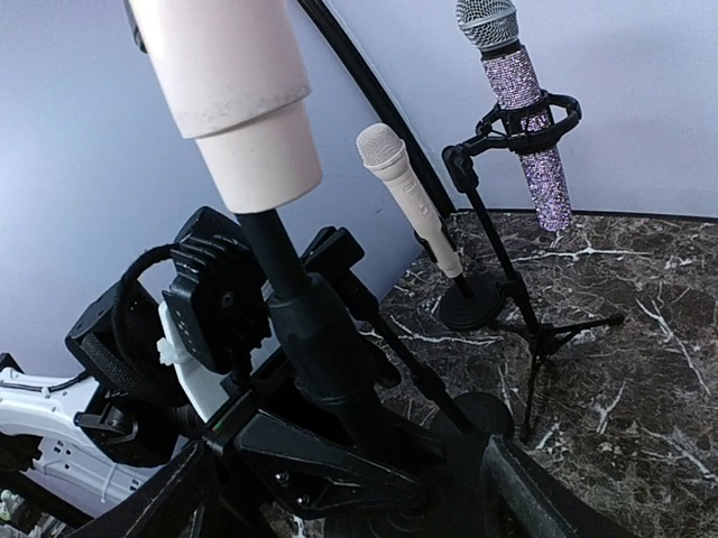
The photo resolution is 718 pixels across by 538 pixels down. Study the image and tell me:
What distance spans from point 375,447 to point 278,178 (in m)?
0.109

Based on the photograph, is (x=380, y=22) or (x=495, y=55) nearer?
(x=495, y=55)

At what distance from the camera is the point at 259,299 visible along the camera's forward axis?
15.9cm

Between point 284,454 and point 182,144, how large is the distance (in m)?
0.564

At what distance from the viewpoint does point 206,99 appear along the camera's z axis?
0.066 meters

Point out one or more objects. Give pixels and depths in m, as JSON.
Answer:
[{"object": "glitter mic", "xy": [544, 179], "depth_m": 0.317}]

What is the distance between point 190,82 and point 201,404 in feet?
0.498

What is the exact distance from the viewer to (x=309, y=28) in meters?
0.659

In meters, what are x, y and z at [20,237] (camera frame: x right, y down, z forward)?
(-0.499, -0.050, 0.436)

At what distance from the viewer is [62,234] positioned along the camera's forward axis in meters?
0.476

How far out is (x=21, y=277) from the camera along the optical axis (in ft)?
1.453

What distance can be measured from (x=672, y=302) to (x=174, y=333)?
53.2cm

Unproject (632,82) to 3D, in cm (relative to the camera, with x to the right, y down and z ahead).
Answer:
(38.7, -25.6, 38.2)

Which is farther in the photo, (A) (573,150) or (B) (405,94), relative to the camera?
(B) (405,94)

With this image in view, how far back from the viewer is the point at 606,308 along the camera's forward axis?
43.3 centimetres

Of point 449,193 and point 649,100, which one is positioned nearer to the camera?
point 649,100

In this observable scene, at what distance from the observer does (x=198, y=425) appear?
0.198m

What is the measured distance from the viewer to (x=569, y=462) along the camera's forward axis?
329mm
